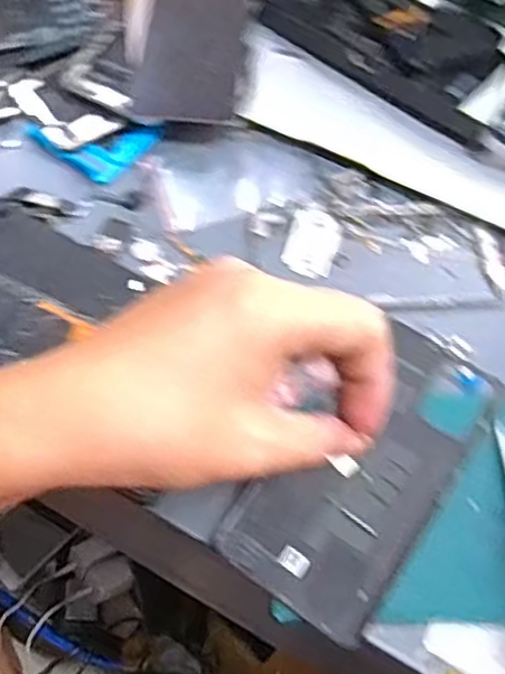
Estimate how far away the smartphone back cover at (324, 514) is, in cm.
35.8
